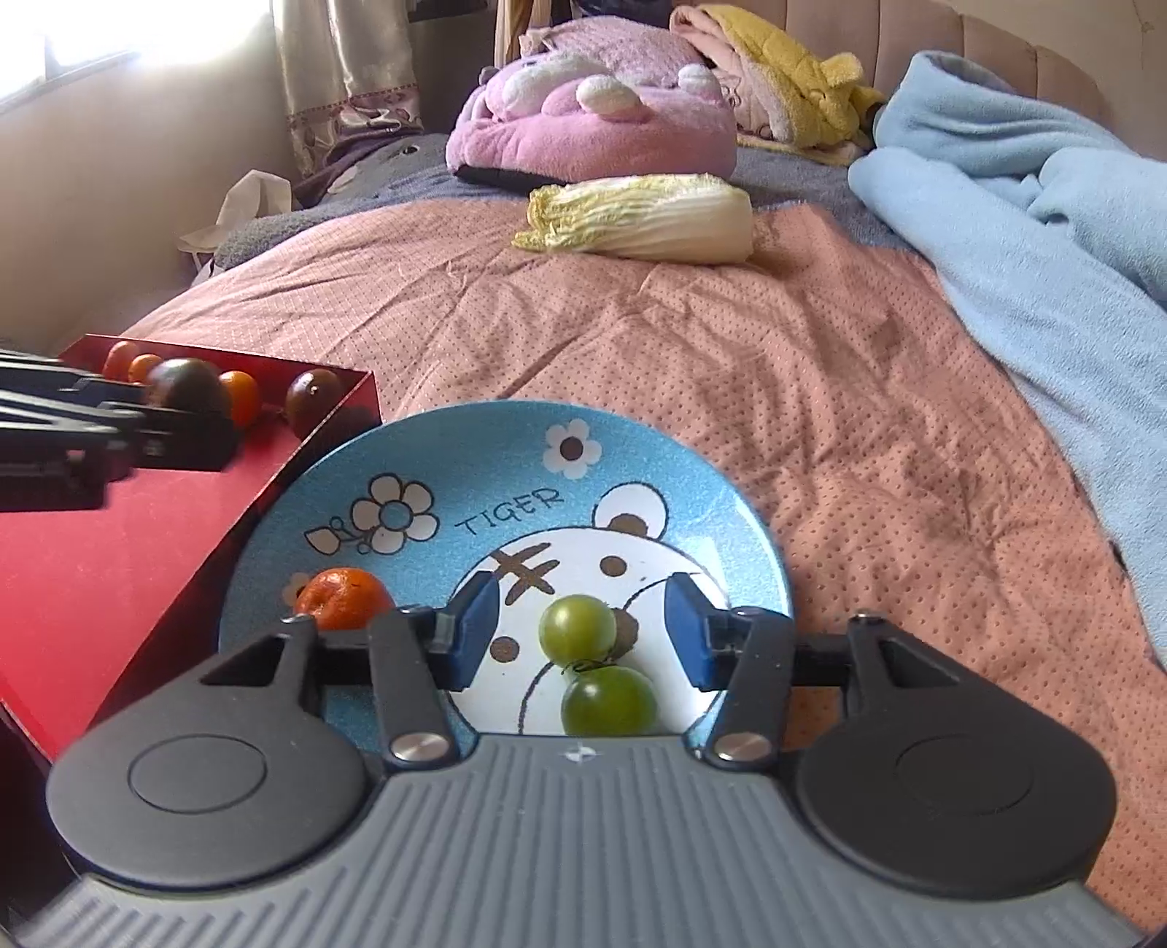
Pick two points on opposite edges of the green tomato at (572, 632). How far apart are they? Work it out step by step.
True span ≈ 2.7 cm
Endpoints: (537, 632), (616, 632)
Span in pixels = 616 - 537 = 79 px
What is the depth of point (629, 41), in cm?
97.8
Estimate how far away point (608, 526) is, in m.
0.233
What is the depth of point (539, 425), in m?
0.252
